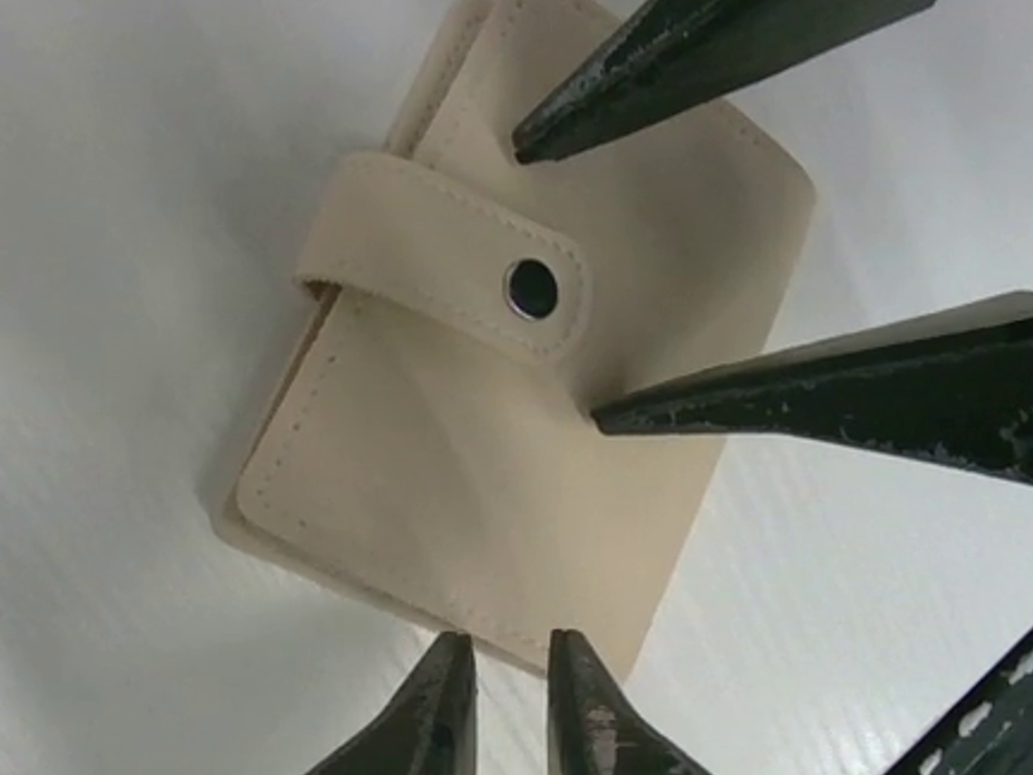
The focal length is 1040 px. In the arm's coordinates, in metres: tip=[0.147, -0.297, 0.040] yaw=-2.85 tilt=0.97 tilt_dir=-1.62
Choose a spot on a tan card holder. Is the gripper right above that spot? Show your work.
Tan card holder: at (524, 290)
Spot straight below the gripper: (427, 636)
Gap right in the picture ≈ 0.010 m
Gap up in the picture ≈ 0.057 m
Picture right, in the arm's axes = (cos(yaw), sin(yaw)) = (cos(-2.85), sin(-2.85)) = (-0.958, -0.287)
Picture up, in the arm's axes = (-sin(yaw), cos(yaw)) = (0.287, -0.958)
Move = gap right × picture right + gap up × picture up = 0.010 × (-0.958, -0.287) + 0.057 × (0.287, -0.958) = (0.007, -0.057) m
Goal = tip + move = (0.147, -0.297) + (0.007, -0.057) = (0.154, -0.354) m
Length of the move = √(0.007² + (-0.057)²) = 0.057 m
Lined up (within 0.02 m)? 0.057 ≥ 0.02, so no
